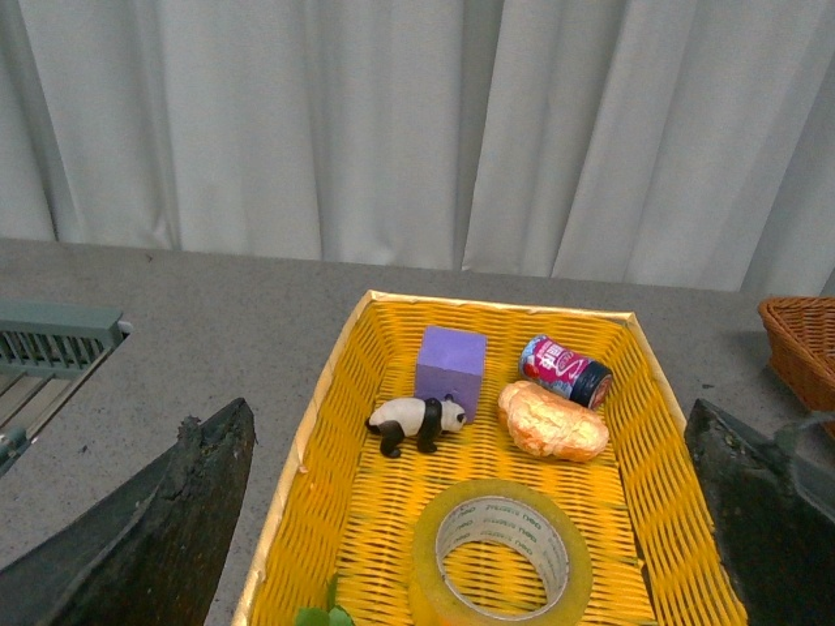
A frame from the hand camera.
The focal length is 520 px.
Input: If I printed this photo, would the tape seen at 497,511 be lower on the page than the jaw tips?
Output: Yes.
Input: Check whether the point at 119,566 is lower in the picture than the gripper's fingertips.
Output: Yes.
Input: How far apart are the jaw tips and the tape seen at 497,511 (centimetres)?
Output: About 28.8 cm.
